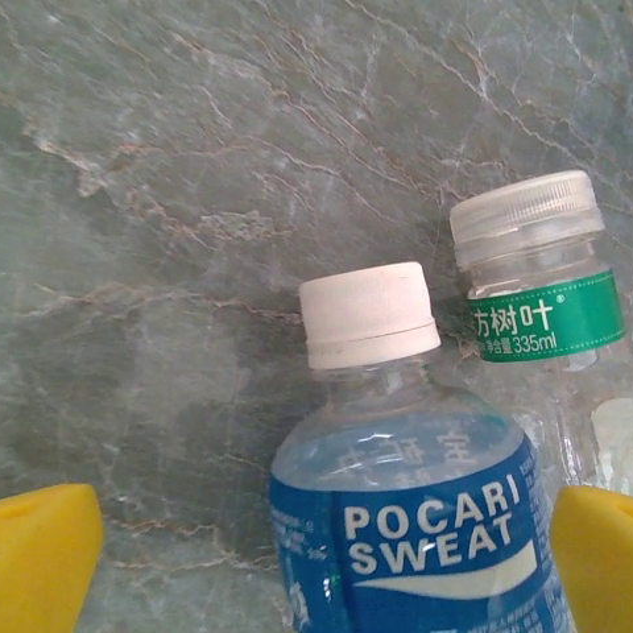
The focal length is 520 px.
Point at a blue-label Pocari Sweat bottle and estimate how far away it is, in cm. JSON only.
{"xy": [416, 508], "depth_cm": 9.5}
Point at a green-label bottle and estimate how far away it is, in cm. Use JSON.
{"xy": [543, 306], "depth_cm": 13.4}
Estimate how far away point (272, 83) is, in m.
0.151
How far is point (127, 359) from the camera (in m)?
0.131
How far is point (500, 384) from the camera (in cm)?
14.4
